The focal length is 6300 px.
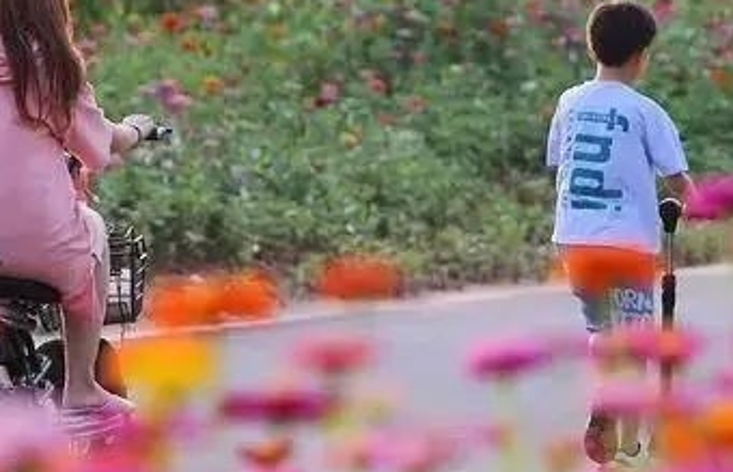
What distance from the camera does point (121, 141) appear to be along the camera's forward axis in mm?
15211

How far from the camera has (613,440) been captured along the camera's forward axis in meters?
15.0

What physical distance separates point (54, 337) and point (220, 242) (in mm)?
11535

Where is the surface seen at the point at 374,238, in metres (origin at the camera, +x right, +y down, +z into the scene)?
(0.03, 0.01, 28.48)

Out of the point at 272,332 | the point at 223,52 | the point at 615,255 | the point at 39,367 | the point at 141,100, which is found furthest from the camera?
the point at 223,52

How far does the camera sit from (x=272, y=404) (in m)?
6.74

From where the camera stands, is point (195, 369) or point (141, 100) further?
point (141, 100)

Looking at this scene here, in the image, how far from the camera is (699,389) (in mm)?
7187

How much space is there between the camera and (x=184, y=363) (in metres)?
6.96

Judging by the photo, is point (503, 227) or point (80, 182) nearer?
point (80, 182)

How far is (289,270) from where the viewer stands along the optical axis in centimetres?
2727

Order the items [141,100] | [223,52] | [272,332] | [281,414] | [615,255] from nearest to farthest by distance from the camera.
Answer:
[281,414], [615,255], [272,332], [141,100], [223,52]

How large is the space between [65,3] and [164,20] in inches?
671

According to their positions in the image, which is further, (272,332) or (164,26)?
(164,26)

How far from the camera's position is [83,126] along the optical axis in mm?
14797

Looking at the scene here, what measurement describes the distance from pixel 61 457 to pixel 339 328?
63.1 feet

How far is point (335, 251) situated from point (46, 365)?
12567 millimetres

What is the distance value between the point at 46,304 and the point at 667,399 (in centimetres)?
832

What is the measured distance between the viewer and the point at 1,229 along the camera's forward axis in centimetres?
1460

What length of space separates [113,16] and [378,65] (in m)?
2.17

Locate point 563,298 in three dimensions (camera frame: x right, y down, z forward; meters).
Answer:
(0.85, 0.27, 27.19)

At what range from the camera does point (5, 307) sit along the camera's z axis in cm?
1486

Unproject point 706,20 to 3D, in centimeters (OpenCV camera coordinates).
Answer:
(211, -134, 3916)
